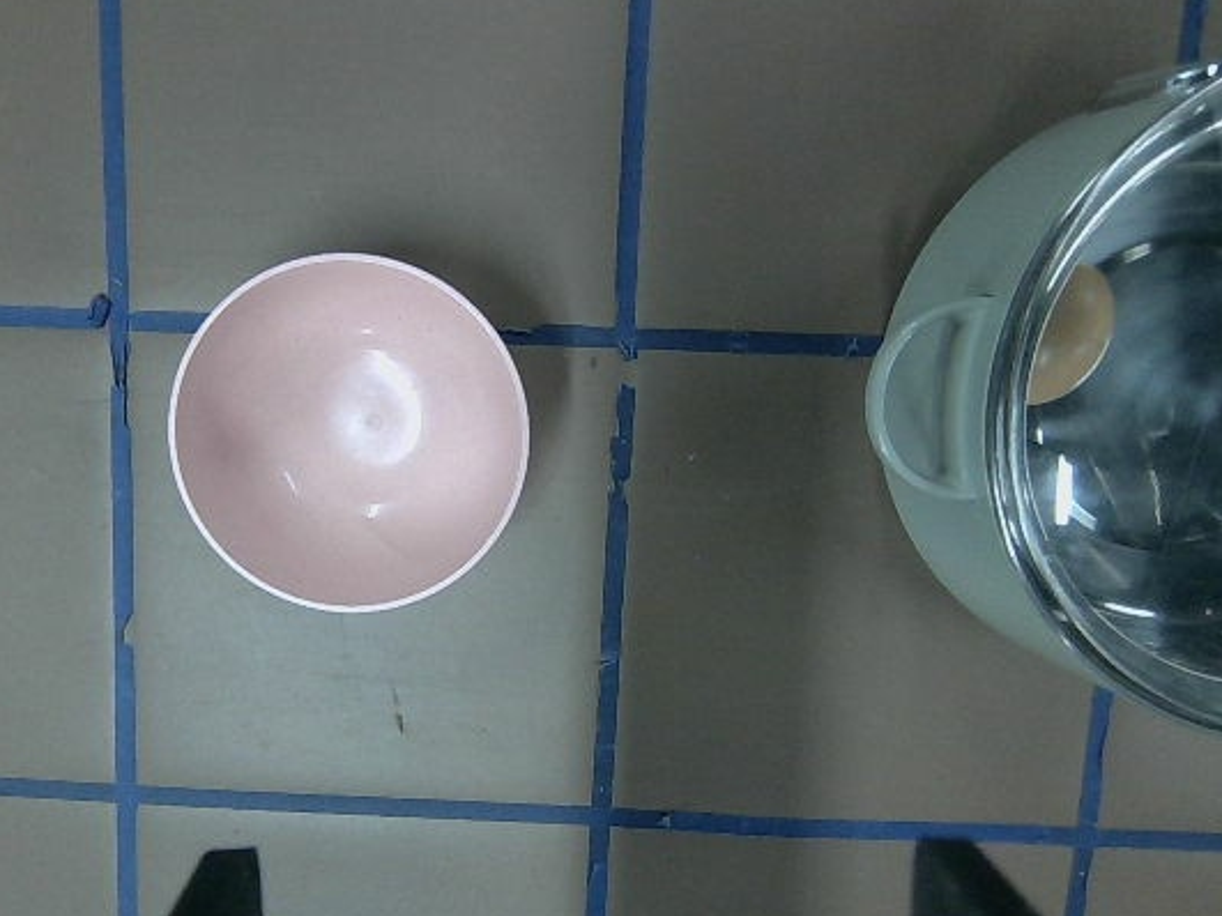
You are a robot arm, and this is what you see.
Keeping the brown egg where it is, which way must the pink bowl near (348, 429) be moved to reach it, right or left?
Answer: right
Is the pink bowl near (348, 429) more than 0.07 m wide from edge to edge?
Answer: yep
